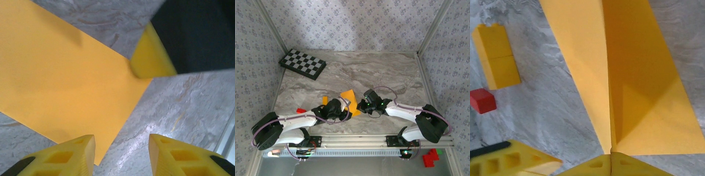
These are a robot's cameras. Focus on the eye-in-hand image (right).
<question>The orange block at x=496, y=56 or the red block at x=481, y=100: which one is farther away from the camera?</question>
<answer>The red block.</answer>
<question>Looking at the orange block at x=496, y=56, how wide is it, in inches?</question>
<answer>1.6 in.</answer>
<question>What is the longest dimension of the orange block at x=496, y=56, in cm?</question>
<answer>7.7 cm.</answer>
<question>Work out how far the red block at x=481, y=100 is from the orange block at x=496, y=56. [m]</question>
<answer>0.159 m.</answer>
